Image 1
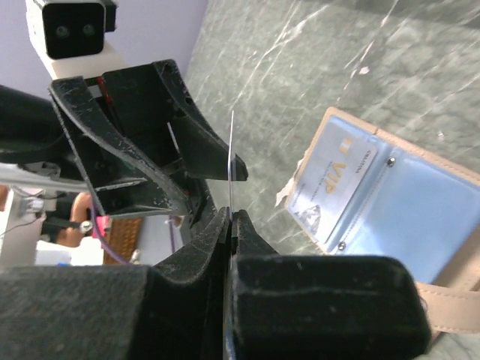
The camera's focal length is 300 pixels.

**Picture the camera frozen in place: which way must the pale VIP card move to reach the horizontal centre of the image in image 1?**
left

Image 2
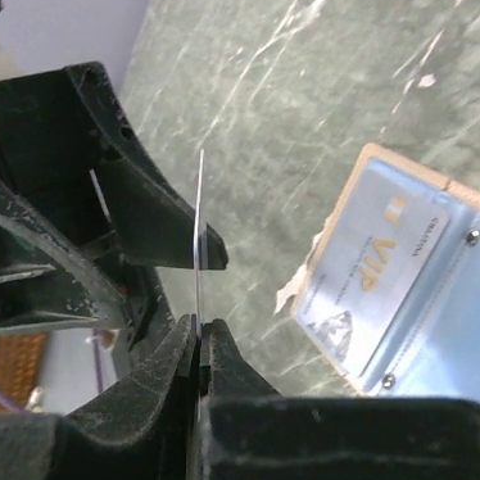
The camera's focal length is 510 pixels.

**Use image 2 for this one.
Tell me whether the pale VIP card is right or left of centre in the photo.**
right

